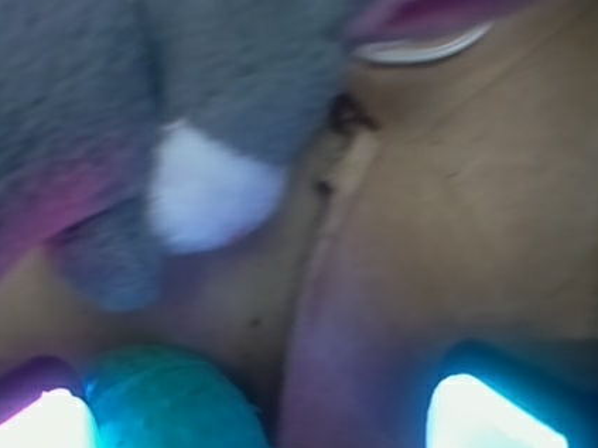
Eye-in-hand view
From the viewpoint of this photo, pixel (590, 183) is 0.09 meters away.
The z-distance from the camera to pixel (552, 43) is 0.09 meters.
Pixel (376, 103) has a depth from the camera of 0.09 meters.
